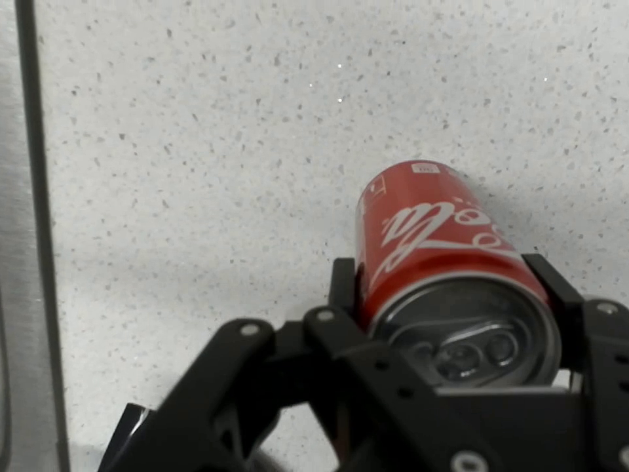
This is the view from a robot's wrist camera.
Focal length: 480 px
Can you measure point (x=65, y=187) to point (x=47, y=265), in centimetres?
4.8

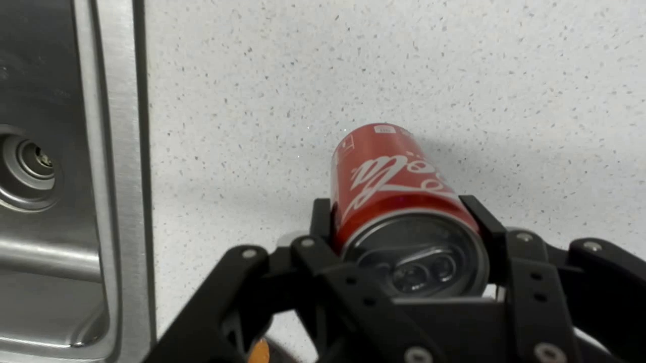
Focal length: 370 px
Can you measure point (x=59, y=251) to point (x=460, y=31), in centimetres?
53.0

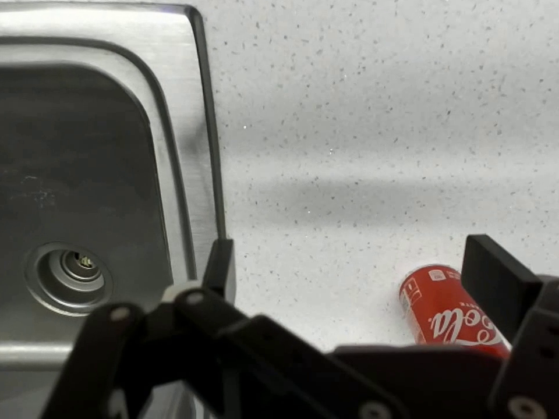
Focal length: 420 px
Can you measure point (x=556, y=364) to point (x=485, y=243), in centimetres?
7.6

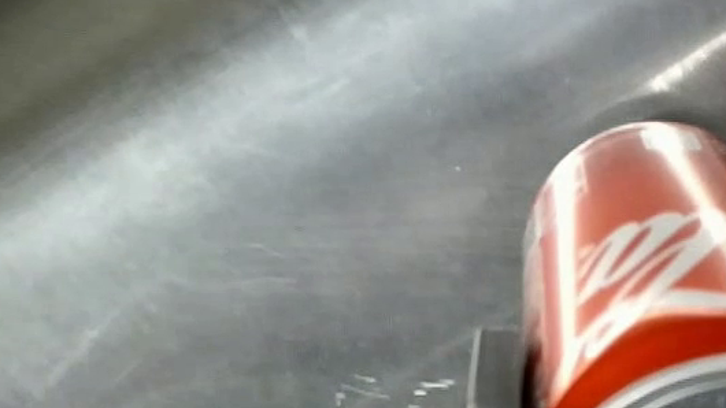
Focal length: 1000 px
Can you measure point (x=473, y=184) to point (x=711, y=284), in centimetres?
10.1

